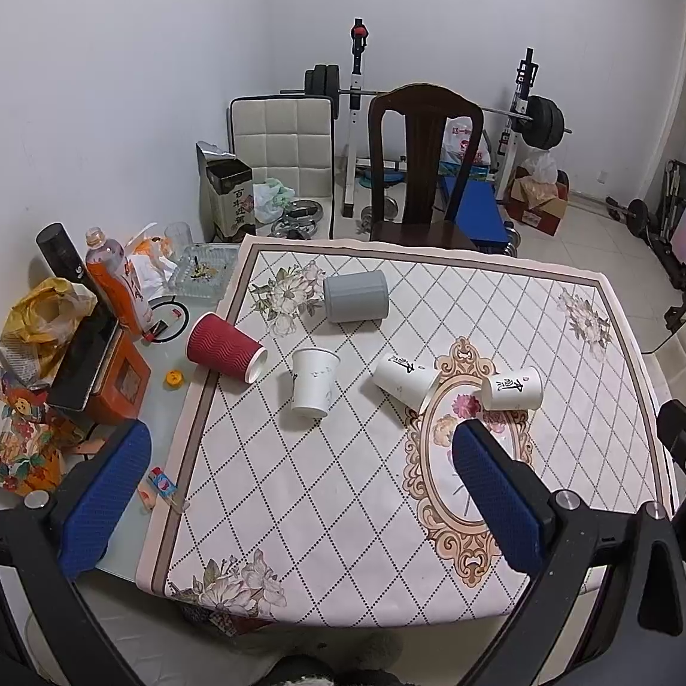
[request] After turning this image a quarter turn clockwise, is the grey cup located at <354, 297> above or below the red ribbed cup located at <224, 348>?
[reply] Below.
[request] In a Ken Burns effect going from the red ribbed cup located at <224, 348> to the grey cup located at <354, 297>, does the view drift left or right?
[reply] Right.
